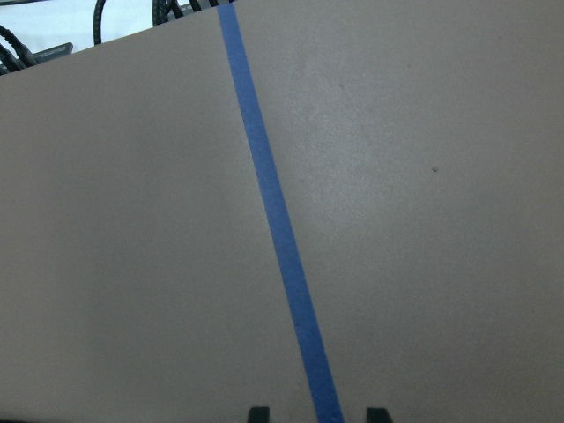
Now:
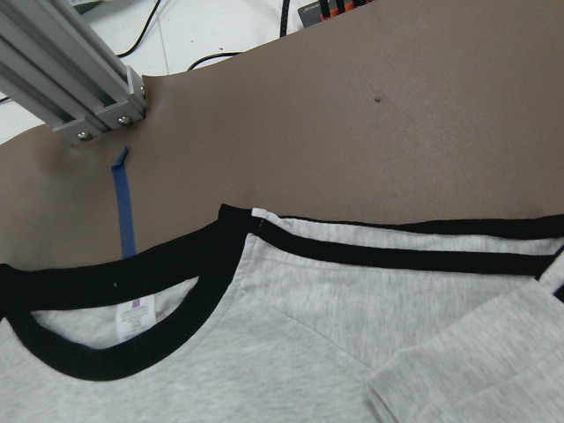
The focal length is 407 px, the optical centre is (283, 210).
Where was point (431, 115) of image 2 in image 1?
out of view
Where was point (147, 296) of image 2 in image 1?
out of view
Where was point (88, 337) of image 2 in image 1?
out of view
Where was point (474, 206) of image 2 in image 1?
out of view
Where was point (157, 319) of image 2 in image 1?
out of view
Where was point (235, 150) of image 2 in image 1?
out of view
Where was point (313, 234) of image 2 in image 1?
out of view
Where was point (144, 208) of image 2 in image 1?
out of view
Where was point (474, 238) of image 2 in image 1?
out of view
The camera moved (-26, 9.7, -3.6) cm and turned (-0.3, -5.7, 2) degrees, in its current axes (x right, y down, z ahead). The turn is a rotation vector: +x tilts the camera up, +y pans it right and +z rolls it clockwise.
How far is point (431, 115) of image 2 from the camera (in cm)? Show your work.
Same point in image 1: out of view, so can't triangulate
Estimated depth ≈ 26.6 cm
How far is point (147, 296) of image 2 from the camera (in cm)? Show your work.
Same point in image 1: out of view, so can't triangulate
Estimated depth ≈ 26.9 cm
